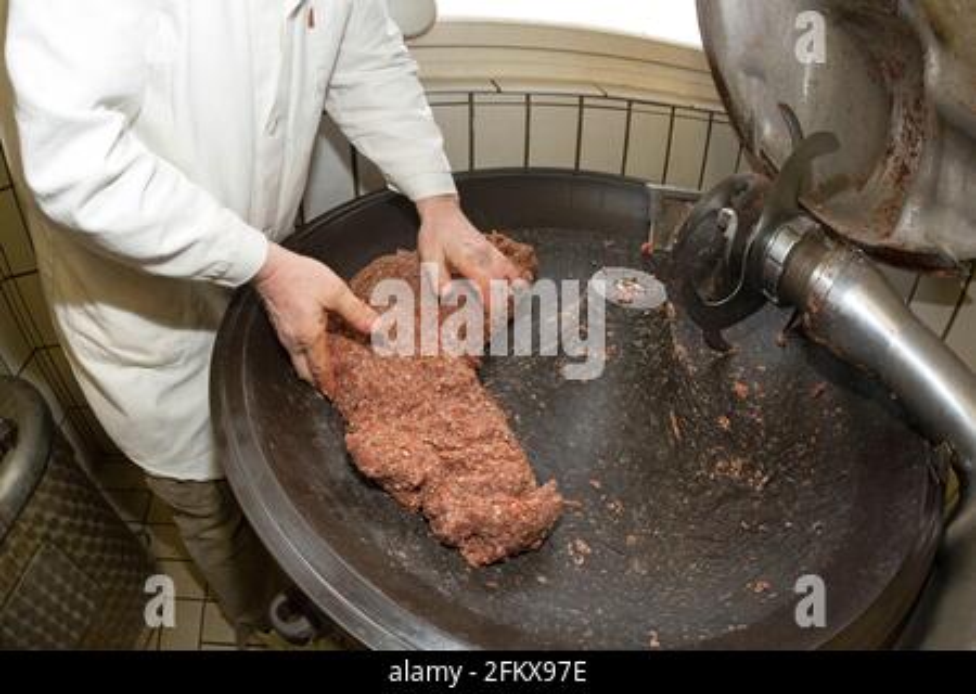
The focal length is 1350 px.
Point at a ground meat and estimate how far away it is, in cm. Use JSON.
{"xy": [439, 434], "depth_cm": 164.4}
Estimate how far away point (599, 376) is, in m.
1.802
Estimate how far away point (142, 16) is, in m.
1.482
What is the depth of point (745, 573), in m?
1.579
